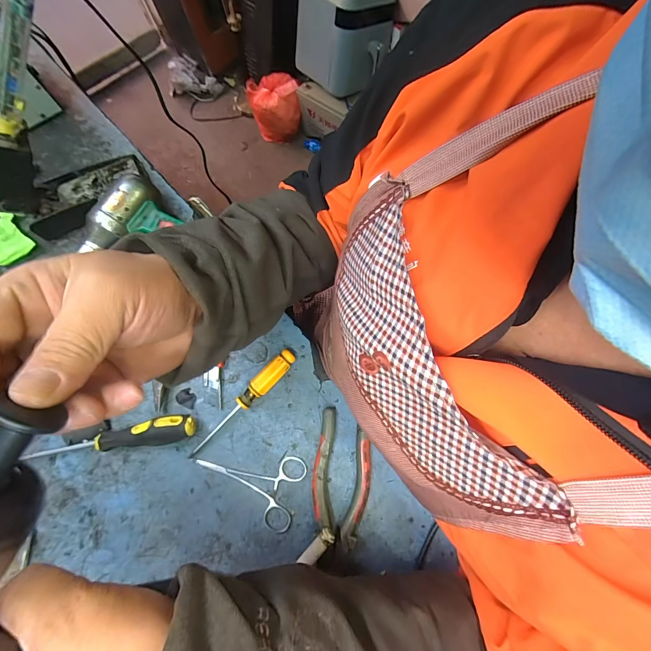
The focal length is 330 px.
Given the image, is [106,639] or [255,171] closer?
[106,639]

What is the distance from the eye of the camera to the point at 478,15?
0.546ft

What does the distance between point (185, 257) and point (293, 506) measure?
27.9 centimetres

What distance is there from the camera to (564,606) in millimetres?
183

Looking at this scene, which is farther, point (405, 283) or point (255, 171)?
point (255, 171)

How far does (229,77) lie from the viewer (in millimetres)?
1720

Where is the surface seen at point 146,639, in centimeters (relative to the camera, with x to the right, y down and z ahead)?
(-8.9, 15.6, 17.9)

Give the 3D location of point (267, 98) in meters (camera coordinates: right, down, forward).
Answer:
(-0.255, -1.017, 1.428)

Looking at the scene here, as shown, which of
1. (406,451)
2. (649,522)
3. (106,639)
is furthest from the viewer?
(406,451)

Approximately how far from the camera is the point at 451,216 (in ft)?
0.602

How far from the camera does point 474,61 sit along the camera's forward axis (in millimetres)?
160

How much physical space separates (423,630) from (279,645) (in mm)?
99

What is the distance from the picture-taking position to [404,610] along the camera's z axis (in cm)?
23.0

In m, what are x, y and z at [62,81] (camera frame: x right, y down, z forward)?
(-0.479, -0.447, 0.593)

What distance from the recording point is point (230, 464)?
37.3 cm

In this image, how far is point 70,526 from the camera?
14.36 inches

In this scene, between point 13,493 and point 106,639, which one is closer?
point 13,493

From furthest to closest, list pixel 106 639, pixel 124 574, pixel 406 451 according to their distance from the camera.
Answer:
pixel 124 574
pixel 406 451
pixel 106 639

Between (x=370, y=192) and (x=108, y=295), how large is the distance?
0.177 m

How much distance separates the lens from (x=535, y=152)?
148mm

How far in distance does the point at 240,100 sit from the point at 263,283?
1.873 meters

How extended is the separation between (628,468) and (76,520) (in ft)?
1.540

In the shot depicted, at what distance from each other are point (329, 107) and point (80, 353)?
154.6 cm
